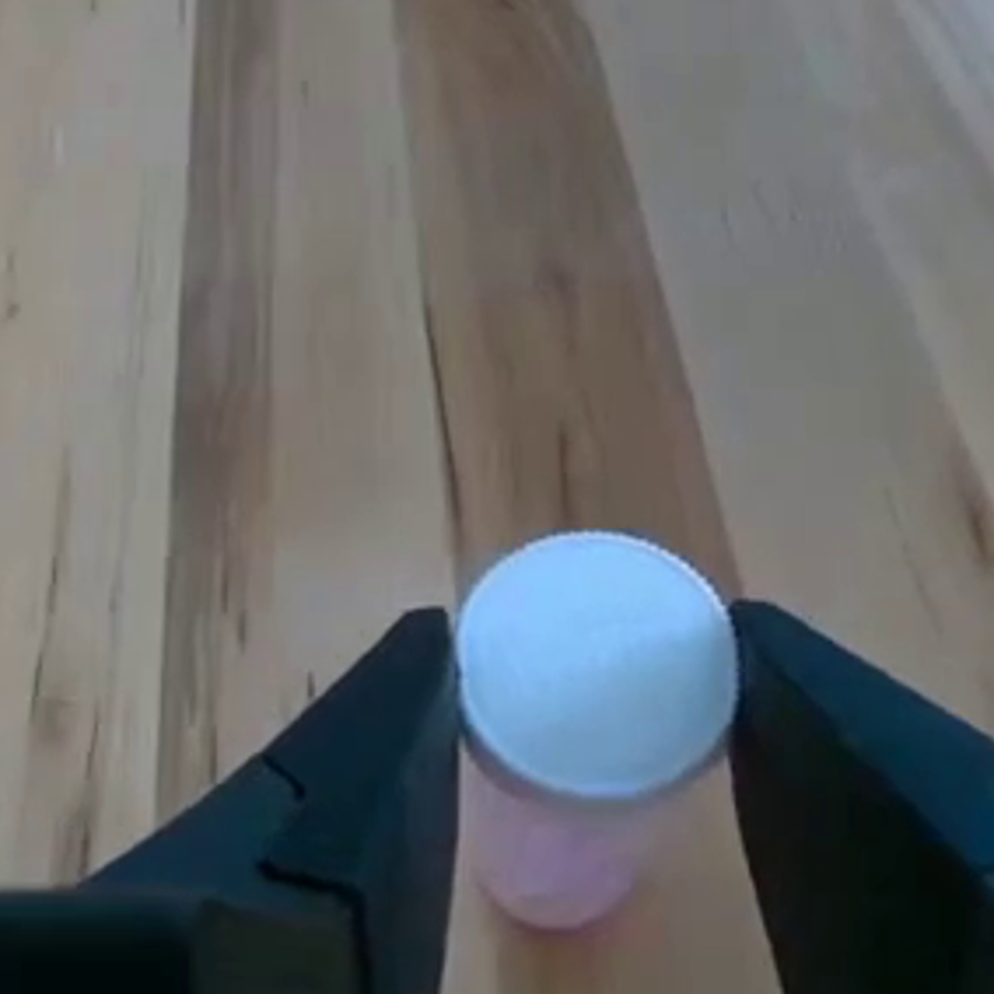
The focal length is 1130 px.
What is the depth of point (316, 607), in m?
0.17
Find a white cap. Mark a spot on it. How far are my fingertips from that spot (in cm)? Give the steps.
Where the fingertips would meet: at (598, 658), depth ≈ 10.9 cm
White cap: at (596, 631), depth ≈ 10.1 cm
Forward = object depth - fingertip depth = 10.1 - 10.9 = -0.8 cm
Right of the fingertips ≈ -0.1 cm
Down from the fingertips ≈ -0.4 cm
Straight-line distance = sqrt(forward^2 + right^2 + down^2) = sqrt((-0.8)^2 + (-0.1)^2 + (-0.4)^2) = 0.9 cm
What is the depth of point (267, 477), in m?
0.19
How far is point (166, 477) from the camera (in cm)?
18.6
